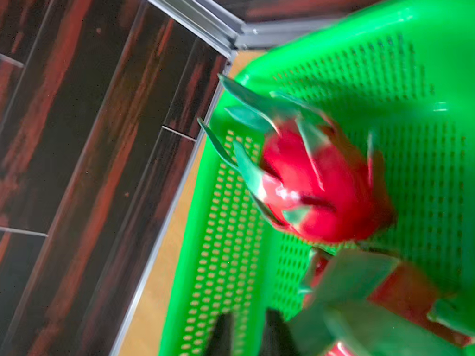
(1) If someone blew on the green basket at (421, 69) from the side facing away from the middle of the photo, which way would it drift in the image, right or left?
Solution: Left
(2) If air were blown at the green basket at (421, 69) from the photo's middle outward, which way would the green basket at (421, 69) be pushed, right or left?
Solution: Right
(3) If you push the dragon fruit at (316, 185) sideways from its right side, as seen from the camera, does it move toward the gripper or away from the gripper?
Solution: Toward the gripper
